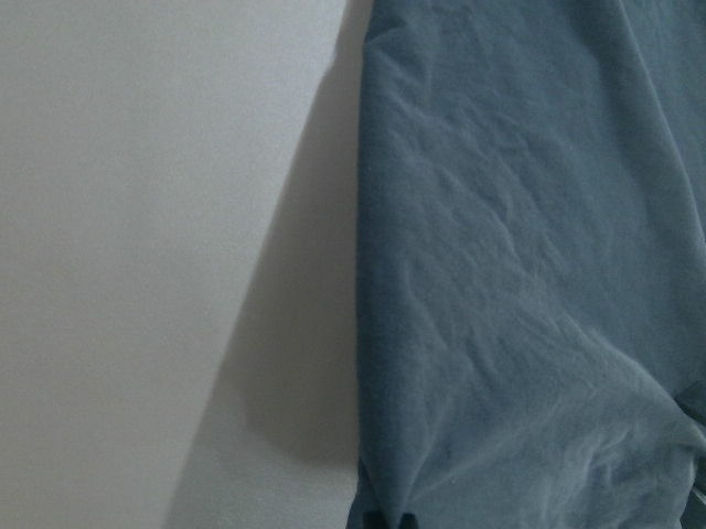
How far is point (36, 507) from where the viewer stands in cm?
15.5

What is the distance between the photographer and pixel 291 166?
0.653ft

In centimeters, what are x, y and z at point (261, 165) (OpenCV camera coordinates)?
(-3.5, -3.8, 19.3)

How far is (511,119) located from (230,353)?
0.166 m

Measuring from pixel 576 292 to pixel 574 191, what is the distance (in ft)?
0.169

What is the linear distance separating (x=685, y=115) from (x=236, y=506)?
1.089ft

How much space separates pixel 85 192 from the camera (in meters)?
0.164

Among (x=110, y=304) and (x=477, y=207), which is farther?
(x=477, y=207)

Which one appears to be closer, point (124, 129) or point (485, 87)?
point (124, 129)

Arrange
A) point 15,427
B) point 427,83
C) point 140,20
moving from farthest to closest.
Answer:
point 427,83, point 140,20, point 15,427

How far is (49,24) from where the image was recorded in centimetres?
16.1

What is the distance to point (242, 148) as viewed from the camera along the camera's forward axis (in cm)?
19.0

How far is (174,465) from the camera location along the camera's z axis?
0.175 m

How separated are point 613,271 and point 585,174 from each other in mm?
55

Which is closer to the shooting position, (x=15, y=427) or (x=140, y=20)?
(x=15, y=427)

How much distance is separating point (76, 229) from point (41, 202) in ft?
0.042

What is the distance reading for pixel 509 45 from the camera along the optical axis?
9.59 inches

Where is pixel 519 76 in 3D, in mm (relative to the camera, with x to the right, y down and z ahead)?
(79, -91, 245)

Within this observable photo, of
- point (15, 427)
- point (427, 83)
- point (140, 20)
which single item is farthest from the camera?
point (427, 83)

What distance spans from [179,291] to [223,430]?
0.171 feet

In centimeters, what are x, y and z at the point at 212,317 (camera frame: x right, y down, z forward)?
(-5.0, 1.8, 18.2)

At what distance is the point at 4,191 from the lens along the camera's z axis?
15.3cm

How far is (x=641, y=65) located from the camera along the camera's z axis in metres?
0.280
